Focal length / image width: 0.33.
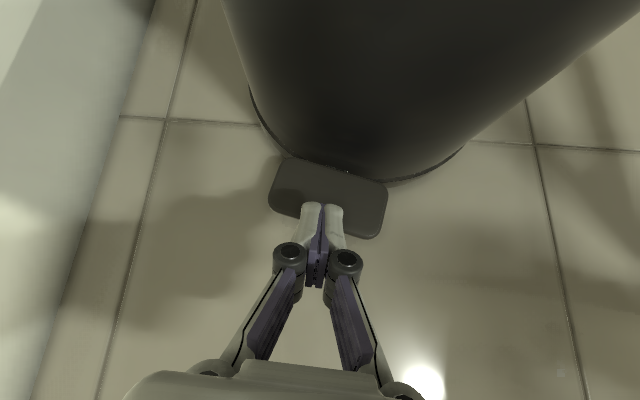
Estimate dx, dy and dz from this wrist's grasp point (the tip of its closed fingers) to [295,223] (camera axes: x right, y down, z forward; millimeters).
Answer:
(-23, 4, 90)

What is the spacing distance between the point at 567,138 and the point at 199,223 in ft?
1.333

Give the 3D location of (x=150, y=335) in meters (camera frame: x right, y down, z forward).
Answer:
(-0.142, 0.114, 0.195)

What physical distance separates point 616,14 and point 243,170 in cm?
24.1

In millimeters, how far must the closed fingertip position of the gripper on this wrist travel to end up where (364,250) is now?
100

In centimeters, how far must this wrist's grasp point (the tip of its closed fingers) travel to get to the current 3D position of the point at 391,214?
12.0

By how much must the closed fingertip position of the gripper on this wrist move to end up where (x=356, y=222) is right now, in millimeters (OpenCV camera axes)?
(29, -1, 47)

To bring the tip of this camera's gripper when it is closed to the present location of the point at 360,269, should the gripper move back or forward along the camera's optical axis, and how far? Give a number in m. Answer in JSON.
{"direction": "back", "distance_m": 0.039}

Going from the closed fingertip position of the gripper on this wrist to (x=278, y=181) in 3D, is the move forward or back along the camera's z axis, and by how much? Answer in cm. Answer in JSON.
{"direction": "forward", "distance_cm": 5.3}

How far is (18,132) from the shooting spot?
164 millimetres

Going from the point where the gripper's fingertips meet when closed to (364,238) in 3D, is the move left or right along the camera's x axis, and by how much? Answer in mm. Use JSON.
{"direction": "right", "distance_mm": 35}

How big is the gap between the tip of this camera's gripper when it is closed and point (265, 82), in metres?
0.101

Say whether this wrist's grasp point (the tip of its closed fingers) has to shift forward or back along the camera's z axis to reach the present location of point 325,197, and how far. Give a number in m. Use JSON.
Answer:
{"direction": "forward", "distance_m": 0.052}

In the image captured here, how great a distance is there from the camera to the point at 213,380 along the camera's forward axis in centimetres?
4.7

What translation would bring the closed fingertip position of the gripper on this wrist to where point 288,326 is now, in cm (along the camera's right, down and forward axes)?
(-2.7, 9.1, 6.6)

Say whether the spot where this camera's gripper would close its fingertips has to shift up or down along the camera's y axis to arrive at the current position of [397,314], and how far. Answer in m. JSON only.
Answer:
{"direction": "down", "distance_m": 0.084}

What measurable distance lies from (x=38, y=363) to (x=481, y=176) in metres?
0.429

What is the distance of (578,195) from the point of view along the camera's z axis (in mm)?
245

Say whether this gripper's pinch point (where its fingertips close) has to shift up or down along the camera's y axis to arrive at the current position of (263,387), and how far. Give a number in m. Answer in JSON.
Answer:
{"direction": "down", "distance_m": 0.019}

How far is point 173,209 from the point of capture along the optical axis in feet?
0.732
